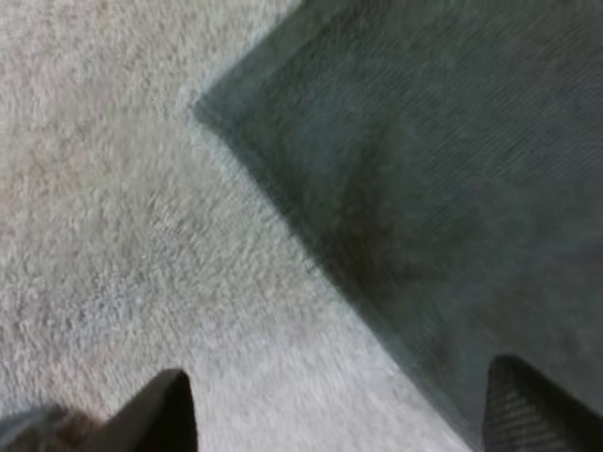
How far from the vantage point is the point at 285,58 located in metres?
0.215

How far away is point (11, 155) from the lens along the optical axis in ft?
0.739

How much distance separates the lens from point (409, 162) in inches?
8.61

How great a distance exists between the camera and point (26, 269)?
9.20 inches

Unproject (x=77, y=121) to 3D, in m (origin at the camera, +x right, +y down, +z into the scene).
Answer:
(-0.090, -0.044, 0.221)

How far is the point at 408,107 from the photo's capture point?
215 millimetres

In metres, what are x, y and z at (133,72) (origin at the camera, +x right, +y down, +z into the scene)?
(-0.067, -0.062, 0.217)

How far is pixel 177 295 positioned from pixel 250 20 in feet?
0.361

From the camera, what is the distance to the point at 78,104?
22.0 cm

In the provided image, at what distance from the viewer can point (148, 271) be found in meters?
0.231

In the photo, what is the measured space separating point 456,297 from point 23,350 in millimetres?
179

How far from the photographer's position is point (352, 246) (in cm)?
22.6

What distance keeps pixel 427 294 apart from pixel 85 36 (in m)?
0.163

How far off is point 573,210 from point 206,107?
144mm

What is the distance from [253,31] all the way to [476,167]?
0.318ft

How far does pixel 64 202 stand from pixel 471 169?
0.521 ft

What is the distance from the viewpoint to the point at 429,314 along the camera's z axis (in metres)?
0.229

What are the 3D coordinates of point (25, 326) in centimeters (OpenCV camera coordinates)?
(-11.8, 3.7, 23.8)
